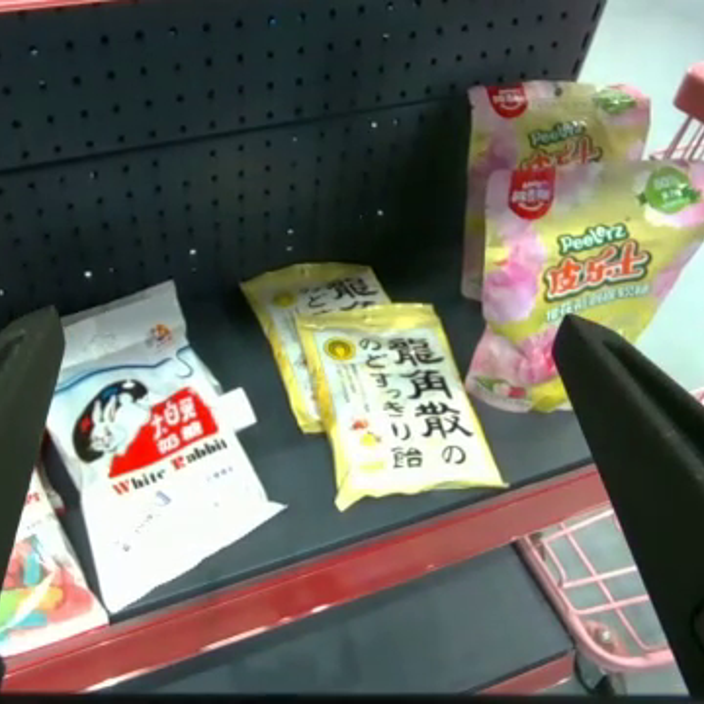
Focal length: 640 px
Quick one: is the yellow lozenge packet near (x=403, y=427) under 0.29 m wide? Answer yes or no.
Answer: Yes.
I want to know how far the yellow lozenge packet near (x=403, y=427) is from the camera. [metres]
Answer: 0.501 m.
